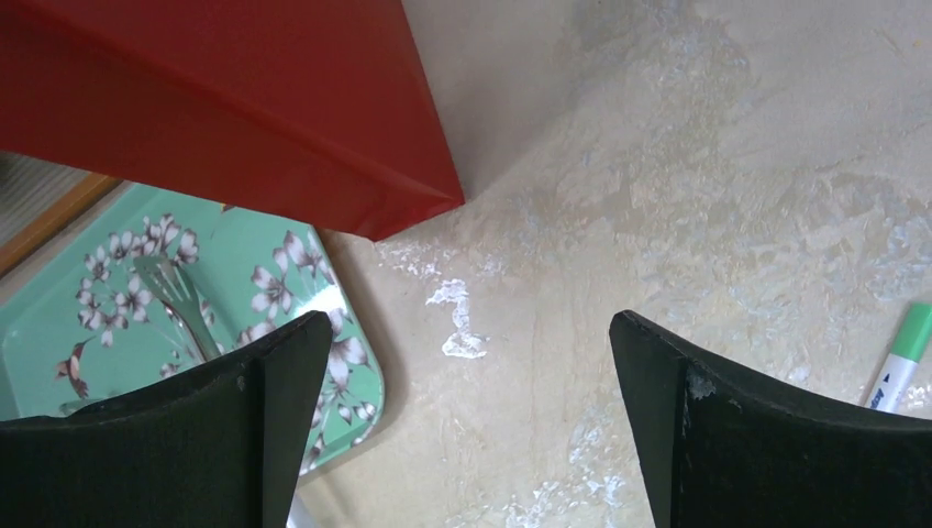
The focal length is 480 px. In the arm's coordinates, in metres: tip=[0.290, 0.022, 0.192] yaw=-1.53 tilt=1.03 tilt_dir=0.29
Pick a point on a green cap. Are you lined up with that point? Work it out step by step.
Green cap: at (907, 351)
Going straight down, the gripper lands at: (576, 315)
Offset right in the image: about 0.174 m
Offset up in the image: about -0.020 m
Image right, in the arm's axes = (cos(yaw), sin(yaw)) = (cos(-1.53), sin(-1.53)) = (0.041, -0.999)
Image up, in the arm's axes = (-sin(yaw), cos(yaw)) = (0.999, 0.041)
Move = offset right * image right + offset up * image up = 0.174 * (0.041, -0.999) + (-0.020) * (0.999, 0.041) = (-0.013, -0.175) m
New position = tip + move = (0.290, 0.022) + (-0.013, -0.175) = (0.277, -0.153) m
Length of the move = sqrt((-0.013)^2 + (-0.175)^2) = 0.175 m
Lined up (within 0.02 m)? 0.175 >= 0.02, so no
